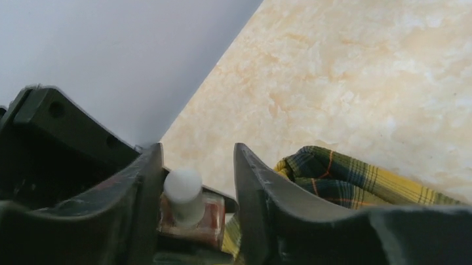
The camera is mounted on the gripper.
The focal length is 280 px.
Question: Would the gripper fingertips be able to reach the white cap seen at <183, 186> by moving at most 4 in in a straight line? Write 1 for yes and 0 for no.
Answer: 1

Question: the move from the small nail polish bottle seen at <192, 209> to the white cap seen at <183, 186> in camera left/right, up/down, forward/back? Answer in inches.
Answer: Left 0.1 in, up 0.5 in, back 0.3 in.

